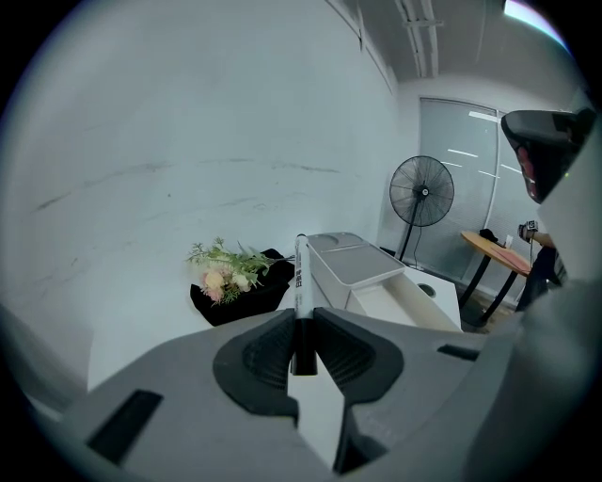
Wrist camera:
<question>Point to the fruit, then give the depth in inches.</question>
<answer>not visible</answer>
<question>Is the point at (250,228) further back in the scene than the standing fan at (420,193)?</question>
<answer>no</answer>
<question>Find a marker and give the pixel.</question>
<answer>(301,274)</answer>
